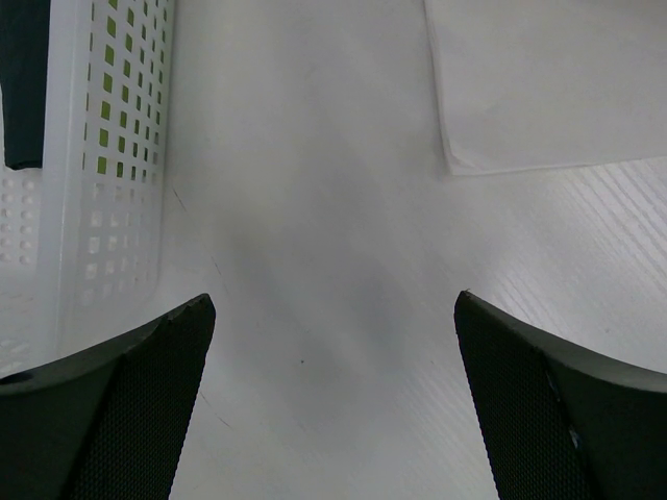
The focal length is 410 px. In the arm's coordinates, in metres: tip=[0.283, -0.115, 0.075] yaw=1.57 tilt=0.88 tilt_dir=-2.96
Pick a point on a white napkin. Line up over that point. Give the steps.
White napkin: pixel (549, 82)
Going straight down, the gripper lands at: (361, 284)
Error right in the picture ~ 0.091 m
Error up in the picture ~ 0.096 m
Picture right, in the arm's axes = (cos(yaw), sin(yaw)) = (cos(1.57), sin(1.57)) = (0.001, 1.000)
Picture up, in the arm's axes = (-sin(yaw), cos(yaw)) = (-1.000, 0.001)
Move = error right * picture right + error up * picture up = 0.091 * (0.001, 1.000) + 0.096 * (-1.000, 0.001) = (-0.096, 0.091) m
New position = tip + move = (0.283, -0.115) + (-0.096, 0.091) = (0.187, -0.024) m
Length of the move = sqrt((-0.096)**2 + 0.091**2) = 0.132 m
Lined up to begin with (within 0.02 m)? 0.132 >= 0.02, so no
